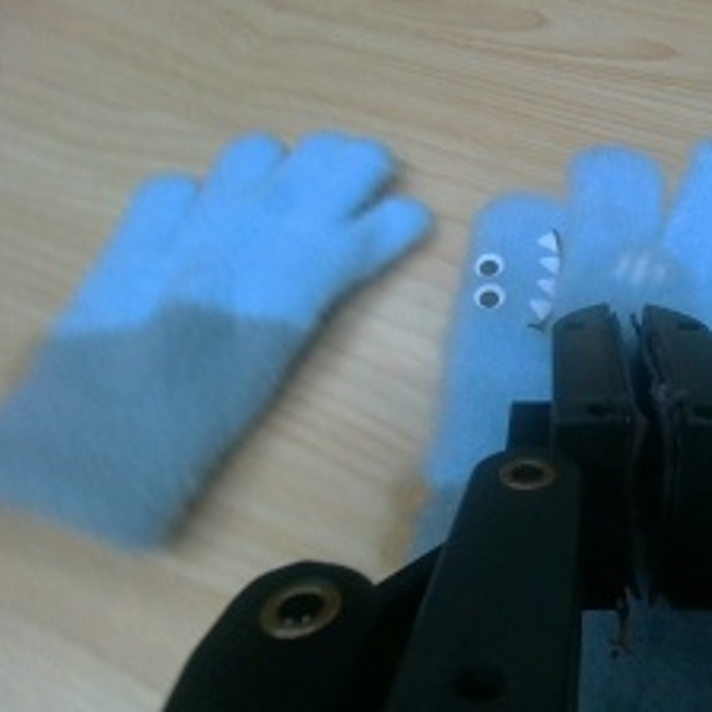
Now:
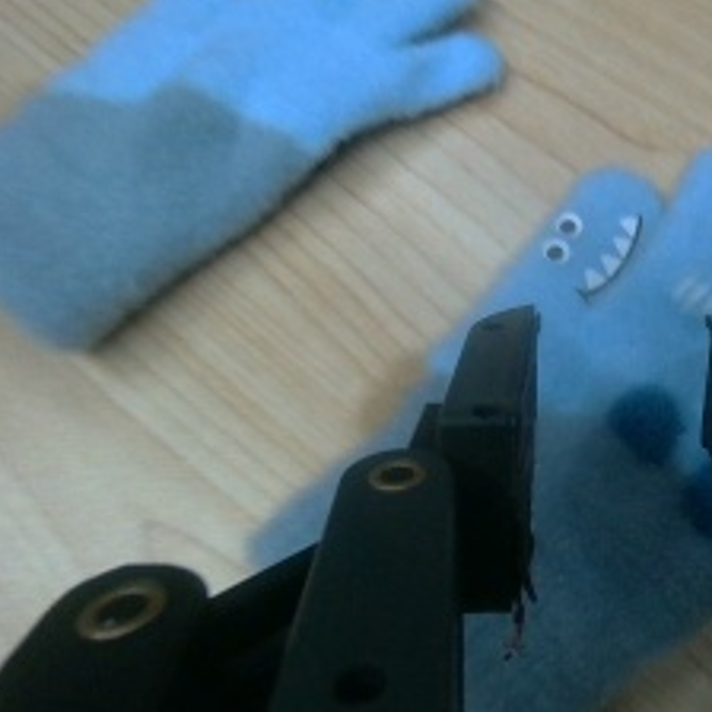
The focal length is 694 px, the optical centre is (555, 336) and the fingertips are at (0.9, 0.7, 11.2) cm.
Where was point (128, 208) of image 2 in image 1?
[166, 416]
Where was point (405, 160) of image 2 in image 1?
[374, 312]
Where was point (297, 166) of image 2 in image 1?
[294, 343]
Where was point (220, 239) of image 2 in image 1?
[249, 420]
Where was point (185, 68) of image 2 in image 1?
[174, 288]
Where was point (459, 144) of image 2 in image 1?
[414, 288]
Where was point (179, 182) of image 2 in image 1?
[202, 383]
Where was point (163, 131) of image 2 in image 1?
[175, 346]
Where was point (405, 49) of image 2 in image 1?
[350, 223]
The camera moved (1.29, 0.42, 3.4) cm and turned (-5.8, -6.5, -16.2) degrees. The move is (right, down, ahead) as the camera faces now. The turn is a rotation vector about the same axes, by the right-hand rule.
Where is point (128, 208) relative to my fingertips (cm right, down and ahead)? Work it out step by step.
In image 1: (166, 416)
Lens distortion: small
Without the rotation = (166, 416) rotated by (5.8, 6.5, 16.2) degrees = (266, 249)
Parallax in x = 266 - 128 = 138 px
Pixels from centre = 266 - 555 = -289 px
Depth = (focal length * move right - pixels from centre * move ahead) / parallax = (694 * 1.29 - (-289) * 3.4) / 138 = (895.26 - (-982.6)) / 138 = 1877.86 / 138 = 13.6 cm
Right of the camera = (x - centre x) * depth / focal length = (128 - 555) * 13.6 / 694 = -8.4 cm
Down from the camera = (y - centre y) * depth / focal length = (208 - 336) * 13.6 / 694 = -2.5 cm
From the fingertips = (right, down, depth) - fingertips = (-8.4, -2.5, 13.6) - (0.9, 0.7, 11.2) = (-9.3, -3.2, 2.4) cm
Between the fingers? no
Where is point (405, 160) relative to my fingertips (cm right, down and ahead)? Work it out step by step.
In image 1: (374, 312)
Lens distortion: small
Without the rotation = (374, 312) rotated by (5.8, 6.5, 16.2) degrees = (477, 205)
Parallax in x = 477 - 405 = 72 px
Pixels from centre = 477 - 555 = -78 px
Depth = (focal length * move right - pixels from centre * move ahead) / parallax = (694 * 1.29 - (-78) * 3.4) / 72 = (895.26 - (-265.2)) / 72 = 1160.46 / 72 = 16.1 cm
Right of the camera = (x - centre x) * depth / focal length = (405 - 555) * 16.1 / 694 = -3.5 cm
Down from the camera = (y - centre y) * depth / focal length = (160 - 336) * 16.1 / 694 = -4.1 cm
From the fingertips = (right, down, depth) - fingertips = (-3.5, -4.1, 16.1) - (0.9, 0.7, 11.2) = (-4.4, -4.8, 4.9) cm
Between the fingers? no
